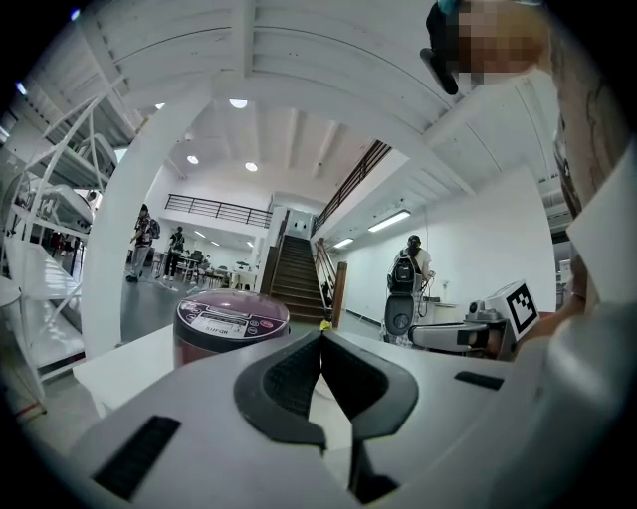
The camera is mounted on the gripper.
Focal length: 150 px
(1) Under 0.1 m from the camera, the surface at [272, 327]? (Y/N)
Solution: N.
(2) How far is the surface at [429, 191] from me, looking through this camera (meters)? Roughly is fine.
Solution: It's 2.2 m away.
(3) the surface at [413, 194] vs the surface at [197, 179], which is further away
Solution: I think the surface at [197, 179].
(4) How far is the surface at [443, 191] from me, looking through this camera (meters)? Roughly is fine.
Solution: Close to 2.1 m.
